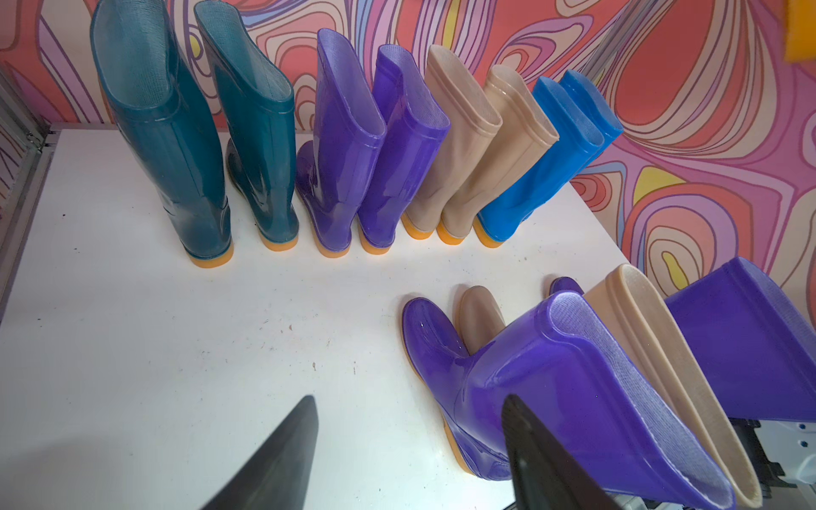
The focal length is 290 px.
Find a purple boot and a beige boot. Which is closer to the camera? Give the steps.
Purple boot: pixel (335, 160), depth: about 31.6 cm
Beige boot: pixel (451, 83), depth: about 36.9 cm
Compare the depths: 31.6 < 36.9
Closer to the camera: purple boot
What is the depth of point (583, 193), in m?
0.880
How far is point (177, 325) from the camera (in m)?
0.376
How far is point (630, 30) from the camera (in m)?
0.705
